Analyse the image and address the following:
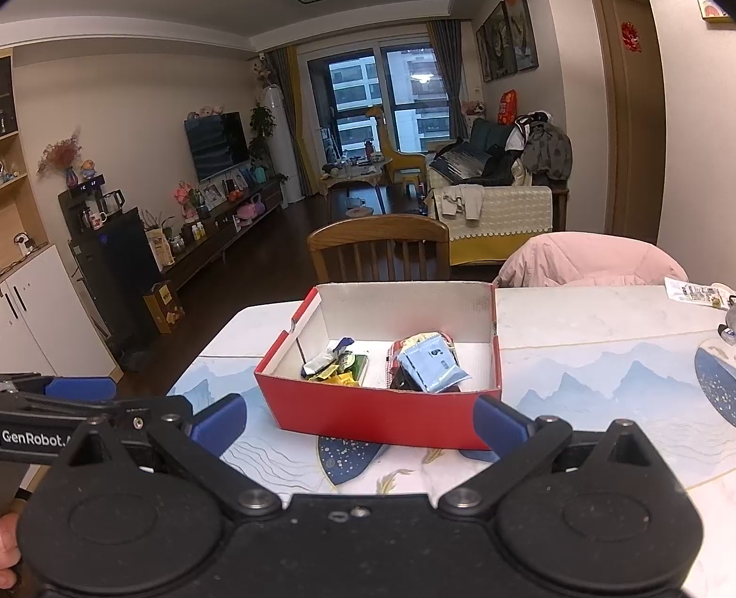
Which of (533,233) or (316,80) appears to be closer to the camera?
(533,233)

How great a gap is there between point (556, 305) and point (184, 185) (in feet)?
11.112

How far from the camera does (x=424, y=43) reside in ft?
12.517

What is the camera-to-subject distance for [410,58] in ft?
13.064

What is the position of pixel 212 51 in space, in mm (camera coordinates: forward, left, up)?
(3052, 1792, 2945)

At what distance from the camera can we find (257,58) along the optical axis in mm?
3948

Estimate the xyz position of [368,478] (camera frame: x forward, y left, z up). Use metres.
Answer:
(0.362, -0.001, -0.203)

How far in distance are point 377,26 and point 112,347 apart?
4581 millimetres

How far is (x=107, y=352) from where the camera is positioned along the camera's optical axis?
174.9cm

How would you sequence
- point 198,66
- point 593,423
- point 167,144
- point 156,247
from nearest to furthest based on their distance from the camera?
point 593,423 → point 156,247 → point 167,144 → point 198,66

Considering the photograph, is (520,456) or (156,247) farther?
(156,247)

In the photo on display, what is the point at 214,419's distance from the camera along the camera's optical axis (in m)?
0.101

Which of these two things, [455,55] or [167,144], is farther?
[455,55]

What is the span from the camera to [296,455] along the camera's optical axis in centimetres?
40.3

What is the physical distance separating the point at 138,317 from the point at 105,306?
0.267 meters

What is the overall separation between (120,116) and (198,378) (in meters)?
2.826

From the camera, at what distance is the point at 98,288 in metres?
1.864

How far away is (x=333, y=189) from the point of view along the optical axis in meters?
3.634

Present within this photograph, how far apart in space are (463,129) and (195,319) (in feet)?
13.212

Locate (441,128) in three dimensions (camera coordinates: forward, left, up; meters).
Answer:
(4.427, -1.027, 2.397)

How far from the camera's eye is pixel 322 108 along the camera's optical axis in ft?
14.853

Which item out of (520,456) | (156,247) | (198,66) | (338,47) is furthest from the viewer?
(338,47)

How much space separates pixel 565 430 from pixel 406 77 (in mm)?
5144
